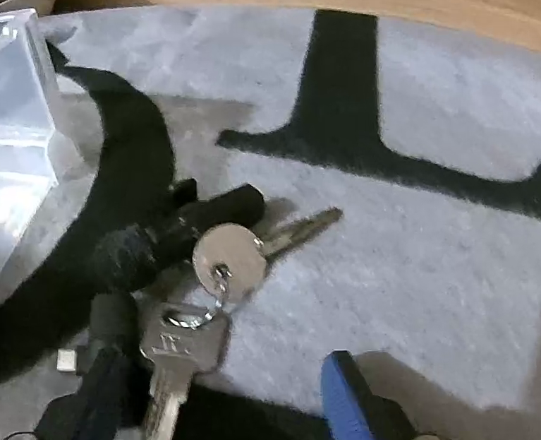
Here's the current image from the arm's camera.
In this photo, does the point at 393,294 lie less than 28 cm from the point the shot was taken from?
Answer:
Yes.
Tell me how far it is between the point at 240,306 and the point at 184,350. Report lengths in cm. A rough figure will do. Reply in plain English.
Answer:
approx 2 cm
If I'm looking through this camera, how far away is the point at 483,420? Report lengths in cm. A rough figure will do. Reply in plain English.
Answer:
The depth is 11 cm.
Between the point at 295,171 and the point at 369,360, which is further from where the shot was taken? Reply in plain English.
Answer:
I'd go with the point at 295,171.
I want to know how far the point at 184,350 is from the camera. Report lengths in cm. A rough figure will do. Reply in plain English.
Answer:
The point at 184,350 sits about 13 cm away.
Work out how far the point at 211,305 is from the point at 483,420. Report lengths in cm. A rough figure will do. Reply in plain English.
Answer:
About 9 cm, straight-line.
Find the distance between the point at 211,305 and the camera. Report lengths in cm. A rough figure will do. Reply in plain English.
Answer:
14 cm, roughly.
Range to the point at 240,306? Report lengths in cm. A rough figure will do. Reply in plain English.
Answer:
I'd estimate 14 cm.
